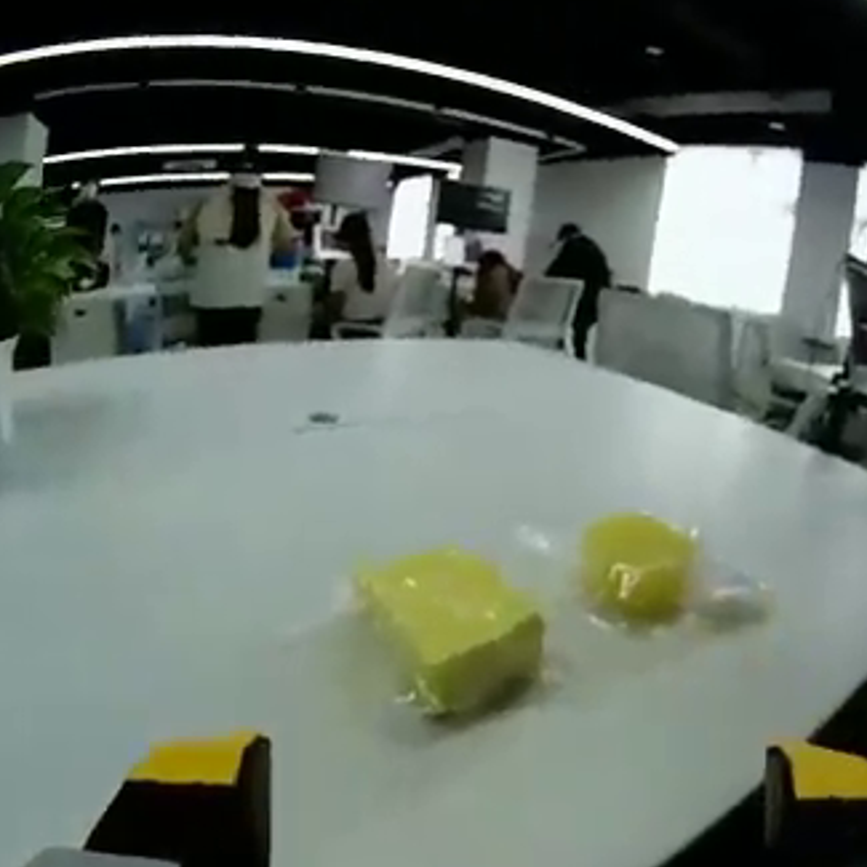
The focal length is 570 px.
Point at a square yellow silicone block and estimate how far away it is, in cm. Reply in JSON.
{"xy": [452, 628], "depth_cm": 26.1}
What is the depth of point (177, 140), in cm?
445.9
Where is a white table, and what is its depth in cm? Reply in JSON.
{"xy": [38, 588], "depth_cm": 27.2}
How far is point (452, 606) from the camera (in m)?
0.28
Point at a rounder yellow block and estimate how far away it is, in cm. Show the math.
Pixel: (638, 564)
Endpoints: (582, 568), (694, 568)
Apparent size = 694 - 582 = 112 px
Real size ≈ 7.5 cm
Depth = focal length × real size / apparent size = 570 × 7.5 / 112 = 38.2 cm
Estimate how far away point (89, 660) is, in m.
0.23
